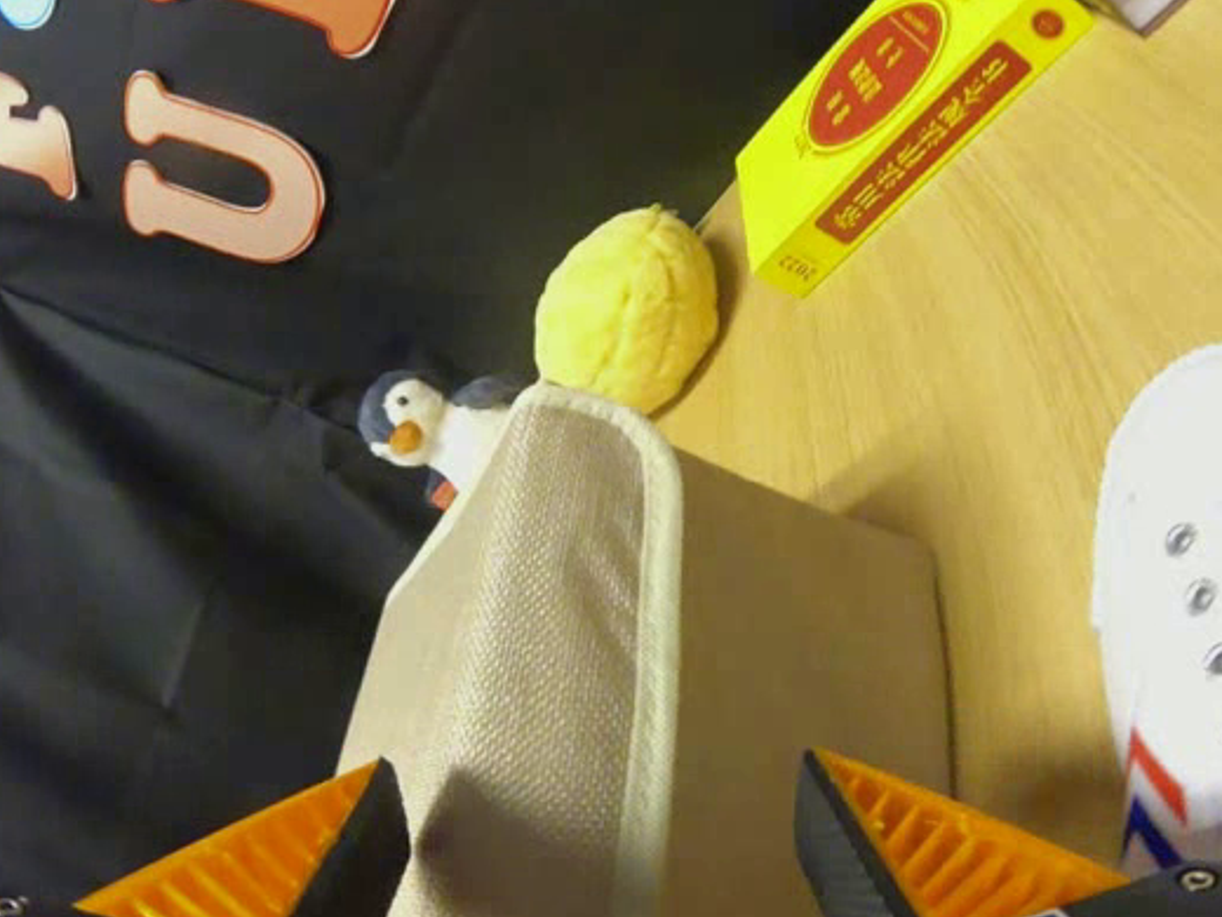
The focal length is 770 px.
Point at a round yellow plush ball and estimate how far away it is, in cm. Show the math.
Pixel: (623, 311)
Edge pixels: (549, 275), (714, 332)
Size in the image = √((714 − 549)² + (332 − 275)²) = 175 px
Physical size ≈ 12.5 cm
Distance = focal length × physical size ÷ size in the image = 770 × 12.5 ÷ 175 = 55.0 cm
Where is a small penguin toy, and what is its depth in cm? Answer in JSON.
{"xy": [426, 429], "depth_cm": 74.1}
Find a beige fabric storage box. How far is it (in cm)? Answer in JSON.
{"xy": [654, 628], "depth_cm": 17.6}
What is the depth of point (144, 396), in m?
1.15
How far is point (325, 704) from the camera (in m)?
1.09
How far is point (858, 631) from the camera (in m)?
0.22
